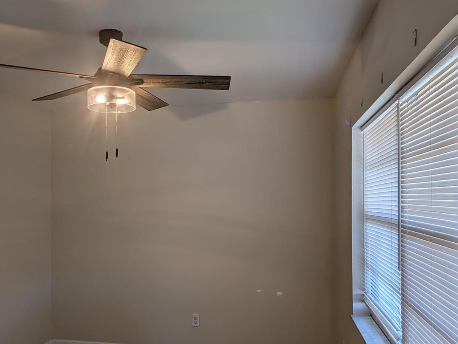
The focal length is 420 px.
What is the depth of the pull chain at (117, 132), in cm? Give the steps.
Edges: (117, 113), (116, 157)
Real size ≈ 24.9 cm
Size in pixels = sqrt((117 - 116)^2 + (157 - 113)^2) = 44 px
Distance = focal length * real size / size in pixels = 420 * 24.9 / 44 = 237.7 cm
